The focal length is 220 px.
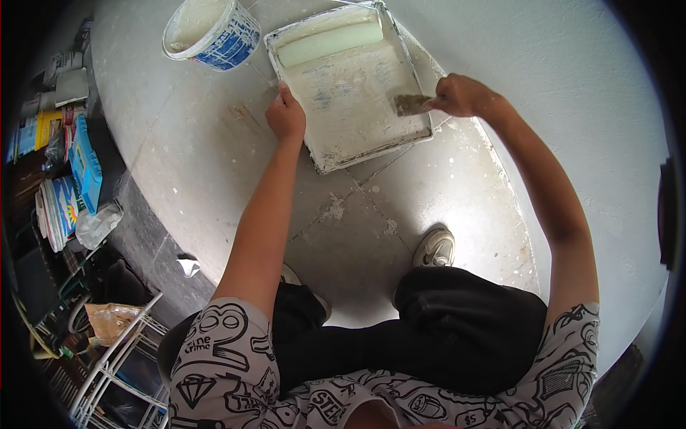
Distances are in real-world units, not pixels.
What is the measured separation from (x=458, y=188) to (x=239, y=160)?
578 mm

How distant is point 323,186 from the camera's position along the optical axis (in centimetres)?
53.0

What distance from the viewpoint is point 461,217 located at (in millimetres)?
541

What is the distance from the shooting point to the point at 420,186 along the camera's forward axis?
20.43 inches

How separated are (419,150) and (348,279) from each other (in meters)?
0.407

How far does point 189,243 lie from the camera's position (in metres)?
0.623

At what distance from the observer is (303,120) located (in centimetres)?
40.5

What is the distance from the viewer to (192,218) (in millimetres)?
589

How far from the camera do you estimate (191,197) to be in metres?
0.562

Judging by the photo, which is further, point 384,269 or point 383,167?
point 384,269

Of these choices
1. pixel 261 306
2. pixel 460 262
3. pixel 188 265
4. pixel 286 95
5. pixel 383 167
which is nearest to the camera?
pixel 261 306

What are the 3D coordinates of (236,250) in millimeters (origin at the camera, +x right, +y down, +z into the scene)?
(-145, 51, 280)

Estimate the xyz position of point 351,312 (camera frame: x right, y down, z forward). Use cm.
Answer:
(3.7, 32.4, 67.7)

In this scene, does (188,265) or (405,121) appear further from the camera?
(188,265)

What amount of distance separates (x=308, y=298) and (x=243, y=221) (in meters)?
0.335

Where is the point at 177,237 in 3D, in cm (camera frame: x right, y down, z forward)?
(-57.9, 8.3, 62.2)

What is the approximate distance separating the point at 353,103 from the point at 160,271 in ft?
3.240

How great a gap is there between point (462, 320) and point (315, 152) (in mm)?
430

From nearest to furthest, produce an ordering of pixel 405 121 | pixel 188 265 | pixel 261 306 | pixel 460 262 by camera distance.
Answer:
pixel 261 306
pixel 405 121
pixel 460 262
pixel 188 265

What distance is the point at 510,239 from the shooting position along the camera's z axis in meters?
0.560

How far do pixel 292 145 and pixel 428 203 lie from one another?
363mm

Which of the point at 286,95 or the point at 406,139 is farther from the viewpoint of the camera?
the point at 406,139

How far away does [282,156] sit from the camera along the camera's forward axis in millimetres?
371
